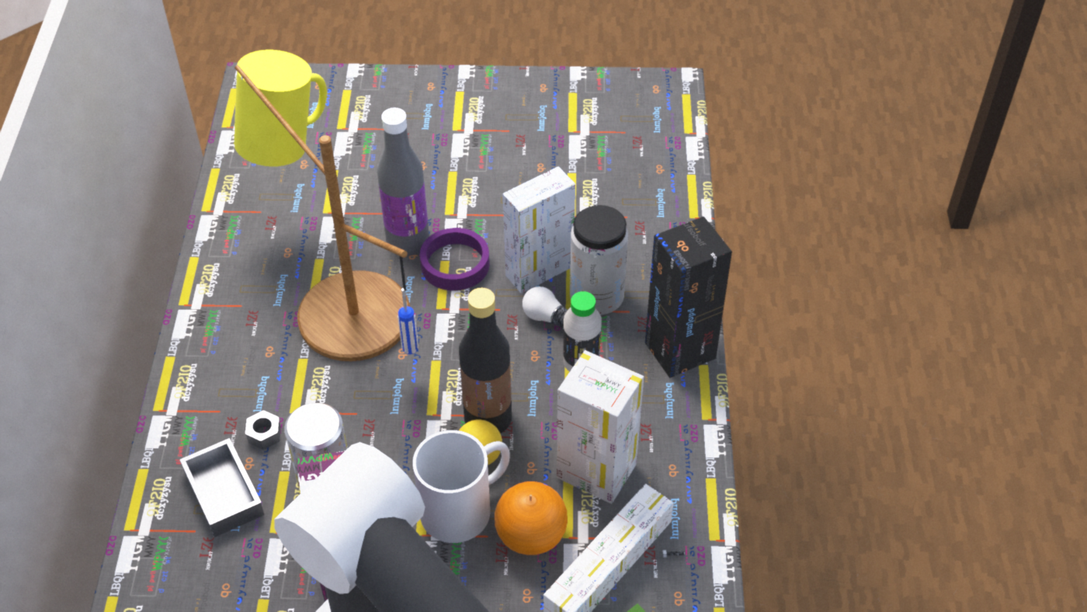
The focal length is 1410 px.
Tell me the distance between the point at <168, 477> and the box at <538, 228>. Roughly is fine.
Answer:
0.6 m
I want to know how far the bottle at <485, 364> is from the camera. Roughly is fine.
Answer:
1.6 m
How much is the distance from the bottle at <485, 364> to the point at <1005, 193>? Roughly is fine.
Answer:
2.1 m
I want to know how far the box at <538, 228> is from the camera. Roughly is fine.
Answer:
1.8 m
I'd like the distance from the camera to the tray at <222, 488>. Roughly is fine.
Answer:
1.7 m
